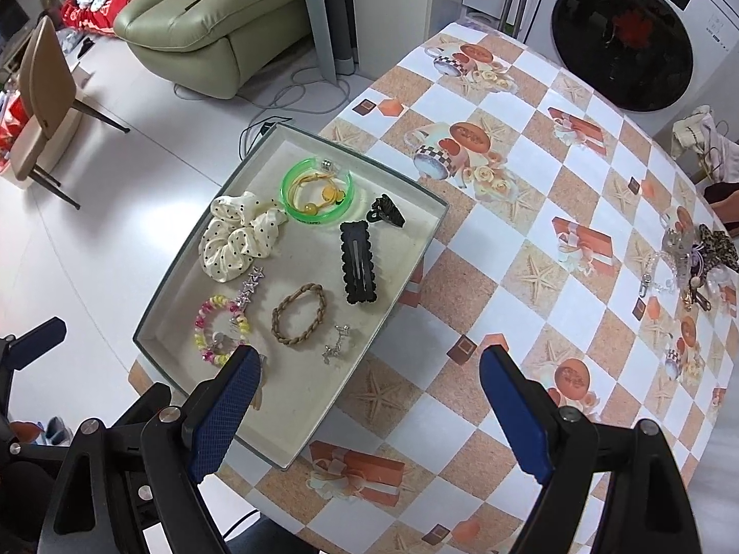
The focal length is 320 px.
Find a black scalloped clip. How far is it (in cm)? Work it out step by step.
Location: (358, 269)
Edges: (353, 222), (362, 302)
Apparent size = sqrt((362 - 353)**2 + (302 - 222)**2) = 81 px
True size ~ 8.0 cm
Depth = focal length * true size / apparent size = 320 * 8.0 / 81 = 31.6 cm
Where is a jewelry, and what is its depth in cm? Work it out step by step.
Location: (287, 301)
Edges: (276, 338), (323, 291)
Apparent size = sqrt((323 - 276)**2 + (338 - 291)**2) = 66 px
True size ~ 6.5 cm
Depth = focal length * true size / apparent size = 320 * 6.5 / 66 = 31.5 cm
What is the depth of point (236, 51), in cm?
73.0
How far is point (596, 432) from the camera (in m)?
0.06
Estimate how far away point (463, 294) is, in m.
0.30
